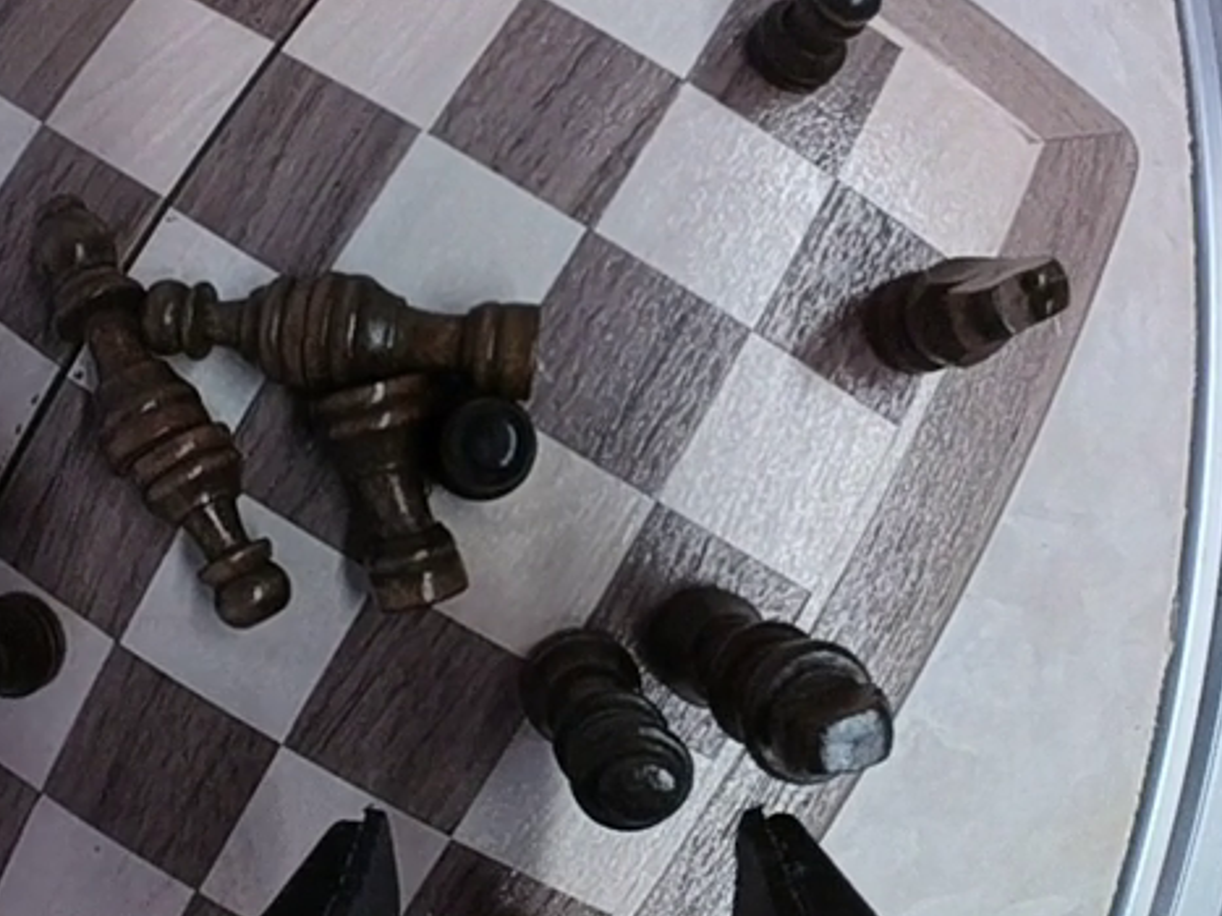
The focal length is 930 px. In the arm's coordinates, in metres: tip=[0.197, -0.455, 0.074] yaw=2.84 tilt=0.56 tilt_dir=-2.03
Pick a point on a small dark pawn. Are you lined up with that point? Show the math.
Small dark pawn: at (629, 768)
Going straight down, the gripper lands at: (536, 762)
Error right in the image ≈ 0.007 m
Error up in the image ≈ 0.013 m
Image right, in the arm's axes = (cos(yaw), sin(yaw)) = (cos(2.84), sin(2.84)) = (-0.955, 0.297)
Image up, in the arm's axes = (-sin(yaw), cos(yaw)) = (-0.297, -0.955)
Move = error right * image right + error up * image up = 0.007 * (-0.955, 0.297) + 0.013 * (-0.297, -0.955) = (-0.011, -0.010) m
Goal = tip + move = (0.197, -0.455) + (-0.011, -0.010) = (0.186, -0.465) m
Distance to move = sqrt((-0.011)^2 + (-0.010)^2) = 0.015 m
Lined up (within 0.02 m)? 0.015 < 0.02, so yes
